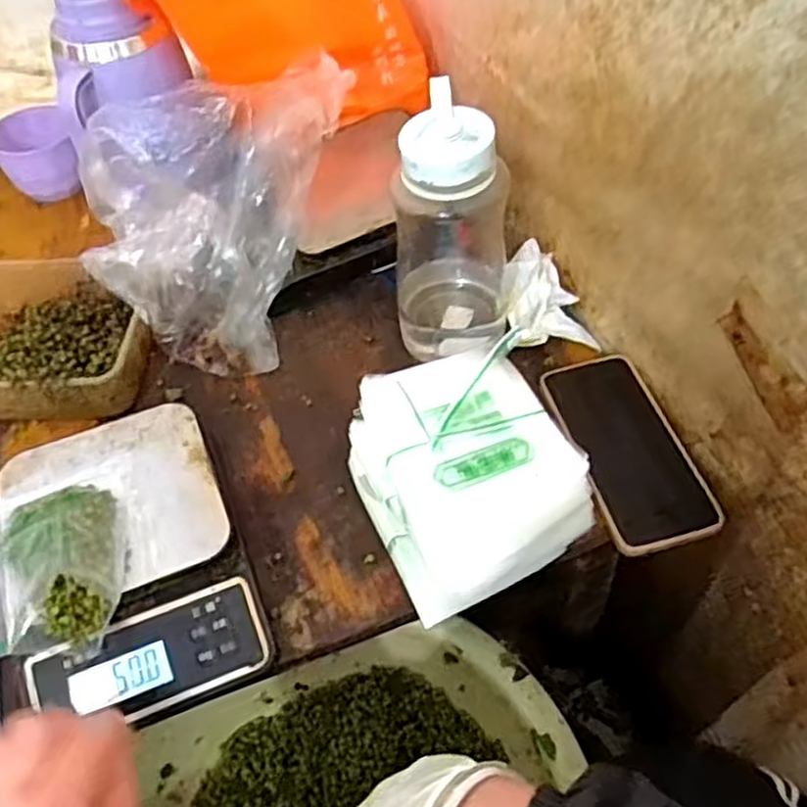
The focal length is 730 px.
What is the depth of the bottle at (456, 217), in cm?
57.9
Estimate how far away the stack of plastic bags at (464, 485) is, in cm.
51.7
